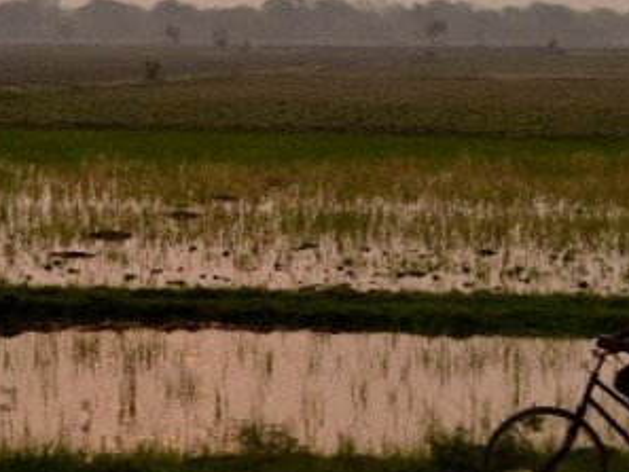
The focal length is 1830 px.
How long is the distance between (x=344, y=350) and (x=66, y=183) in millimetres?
17409

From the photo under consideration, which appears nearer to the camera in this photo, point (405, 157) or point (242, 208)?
point (242, 208)

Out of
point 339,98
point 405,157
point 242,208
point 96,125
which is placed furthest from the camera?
point 339,98

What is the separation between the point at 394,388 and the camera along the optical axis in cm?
1854

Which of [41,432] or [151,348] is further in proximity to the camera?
[151,348]

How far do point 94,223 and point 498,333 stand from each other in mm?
10772

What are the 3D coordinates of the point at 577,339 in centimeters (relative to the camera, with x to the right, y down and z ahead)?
(301, 119, 2156)

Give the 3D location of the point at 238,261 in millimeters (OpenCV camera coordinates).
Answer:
(-1131, 378, 27204)

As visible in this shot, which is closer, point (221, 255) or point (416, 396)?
point (416, 396)

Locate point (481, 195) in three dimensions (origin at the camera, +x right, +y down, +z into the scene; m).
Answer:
(3.24, -0.79, 36.07)

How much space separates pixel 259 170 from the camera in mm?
40611

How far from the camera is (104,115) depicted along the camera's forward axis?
2408 inches

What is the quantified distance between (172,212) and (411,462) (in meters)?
19.2

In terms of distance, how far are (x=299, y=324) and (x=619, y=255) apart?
7.70 meters

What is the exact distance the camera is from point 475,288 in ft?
80.6

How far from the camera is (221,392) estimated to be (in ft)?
59.2

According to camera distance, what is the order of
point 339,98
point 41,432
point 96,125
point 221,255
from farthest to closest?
point 339,98, point 96,125, point 221,255, point 41,432

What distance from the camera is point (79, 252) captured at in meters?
27.4

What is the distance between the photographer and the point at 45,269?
25.8 meters

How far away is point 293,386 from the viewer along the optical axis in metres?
18.6

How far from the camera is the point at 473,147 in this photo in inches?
1895

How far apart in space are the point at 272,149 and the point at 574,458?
116ft

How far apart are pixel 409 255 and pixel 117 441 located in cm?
1316
